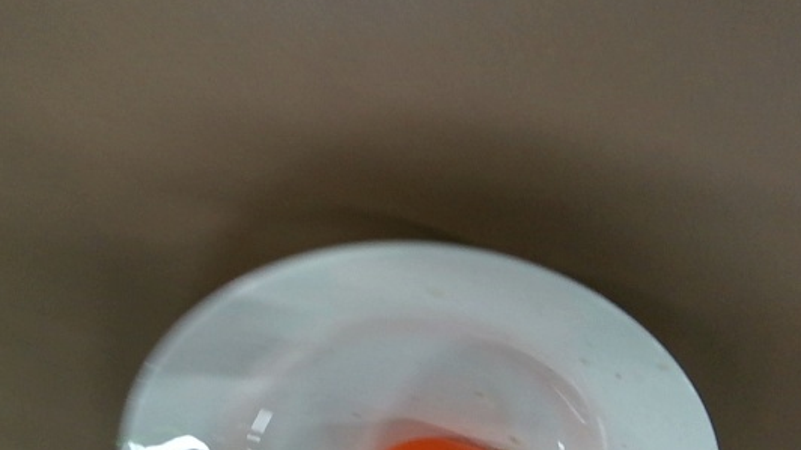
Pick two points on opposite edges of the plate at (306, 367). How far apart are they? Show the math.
Actual span ≈ 21.8 cm
Edge pixels: (119, 440), (715, 440)
Apparent span = 715 − 119 = 596 px
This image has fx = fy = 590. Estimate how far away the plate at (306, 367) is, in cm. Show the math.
Depth = focal length × actual span / apparent span = 590 × 21.8 / 596 = 21.6 cm
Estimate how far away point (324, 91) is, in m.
0.190
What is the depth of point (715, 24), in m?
0.170
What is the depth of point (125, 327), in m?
0.237
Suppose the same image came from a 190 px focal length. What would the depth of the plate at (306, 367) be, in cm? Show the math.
Depth = focal length × actual span / apparent span = 190 × 21.8 / 596 = 6.9 cm
